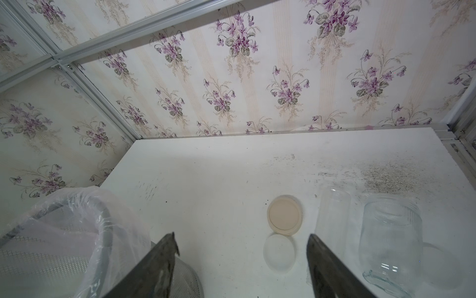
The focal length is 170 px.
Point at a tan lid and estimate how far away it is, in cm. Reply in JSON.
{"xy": [285, 211], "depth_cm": 40.3}
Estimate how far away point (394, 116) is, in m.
0.495
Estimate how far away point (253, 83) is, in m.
0.543
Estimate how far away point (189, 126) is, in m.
0.732
